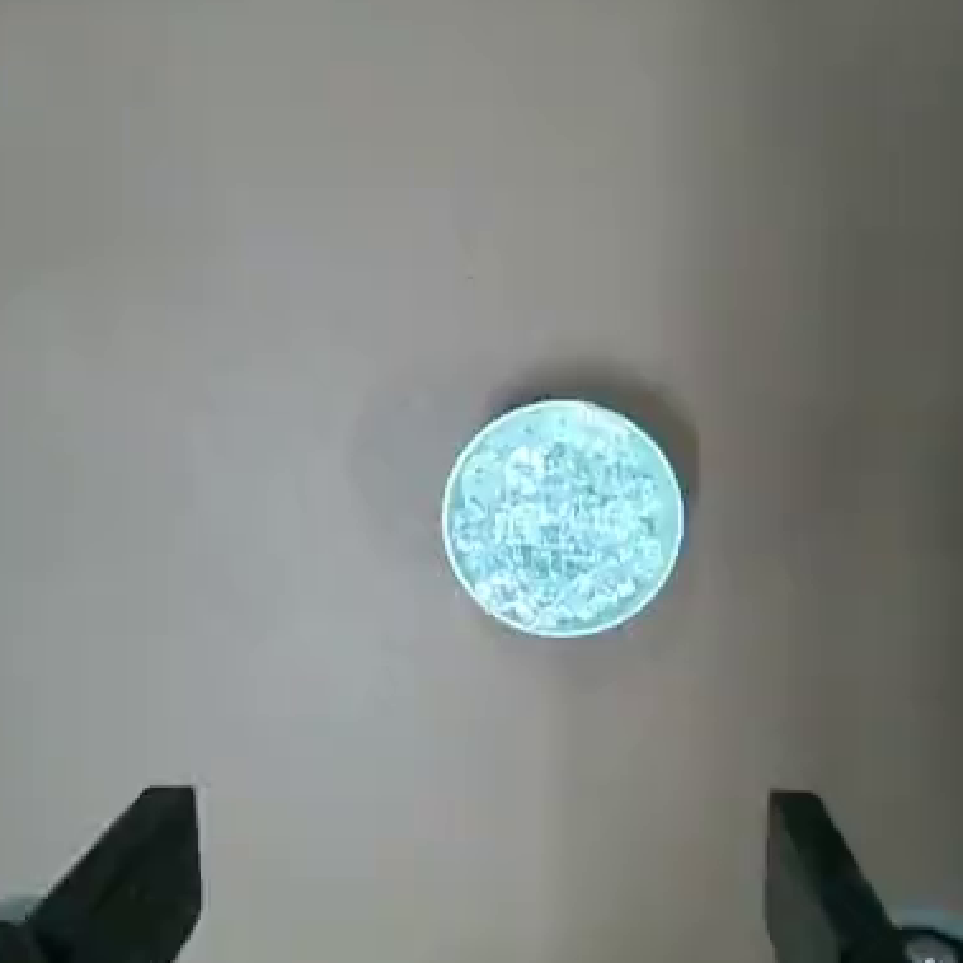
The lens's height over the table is 597 millimeters.
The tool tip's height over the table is 451 millimeters.
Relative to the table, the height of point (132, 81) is 0 millimeters.
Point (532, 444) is 40 millimeters above the table.
